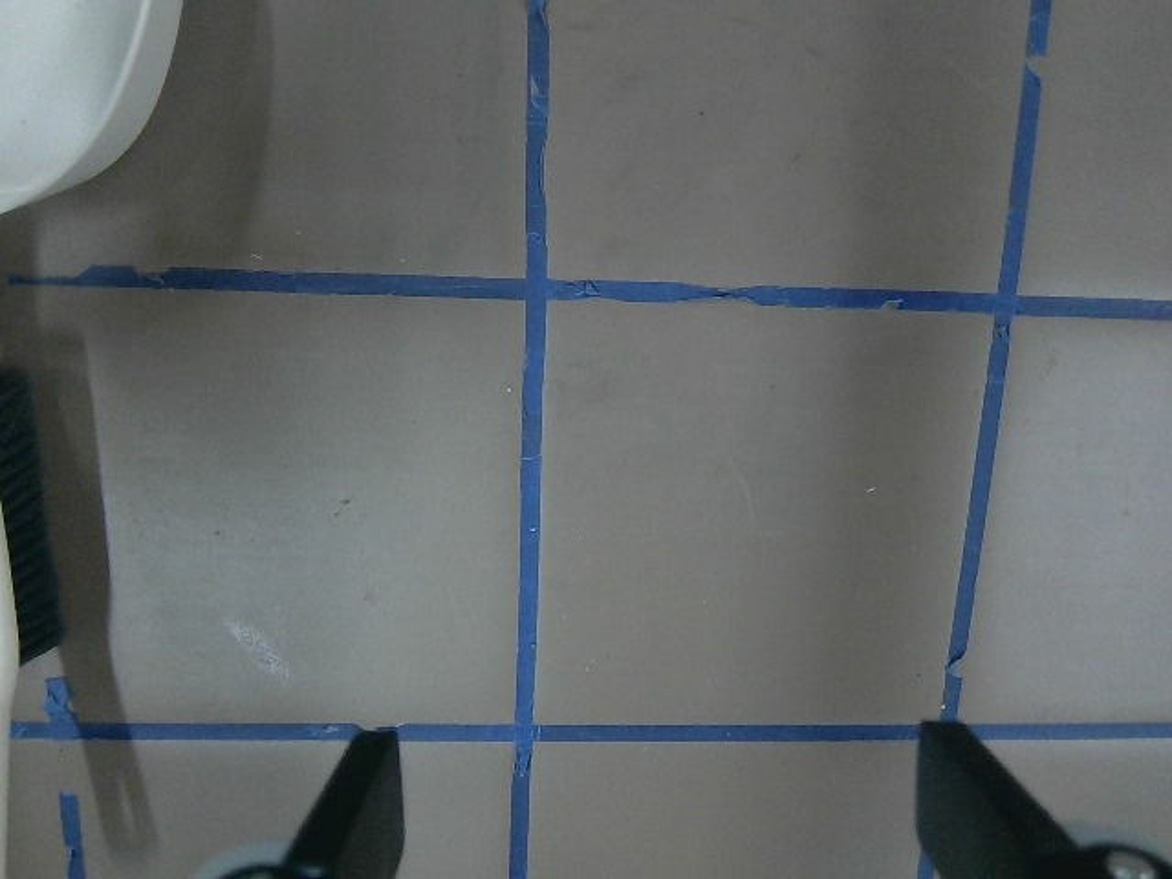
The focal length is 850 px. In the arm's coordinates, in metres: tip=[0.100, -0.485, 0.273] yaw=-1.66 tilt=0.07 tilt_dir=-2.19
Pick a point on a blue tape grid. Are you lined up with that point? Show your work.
Blue tape grid: at (531, 456)
Where the gripper would land: (583, 474)
Gap right in the picture: about -0.026 m
Gap up in the picture: about 0.010 m
Picture right, in the arm's axes = (cos(yaw), sin(yaw)) = (cos(-1.66), sin(-1.66)) = (-0.089, -0.996)
Picture up, in the arm's axes = (-sin(yaw), cos(yaw)) = (0.996, -0.089)
Move = gap right * picture right + gap up * picture up = -0.026 * (-0.089, -0.996) + 0.010 * (0.996, -0.089) = (0.012, 0.025) m
Target = tip + move = (0.100, -0.485) + (0.012, 0.025) = (0.112, -0.460) m
Distance to move = sqrt(0.012^2 + 0.025^2) = 0.028 m
Lined up (within 0.02 m)? 0.028 >= 0.02, so no
